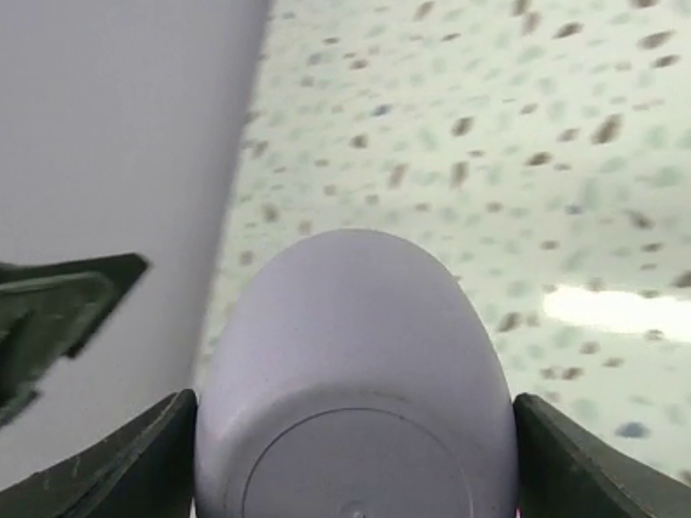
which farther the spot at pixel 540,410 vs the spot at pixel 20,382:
the spot at pixel 20,382
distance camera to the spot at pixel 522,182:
565 mm
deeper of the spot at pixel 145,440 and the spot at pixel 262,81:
the spot at pixel 262,81
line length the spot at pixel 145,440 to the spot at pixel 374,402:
38 mm
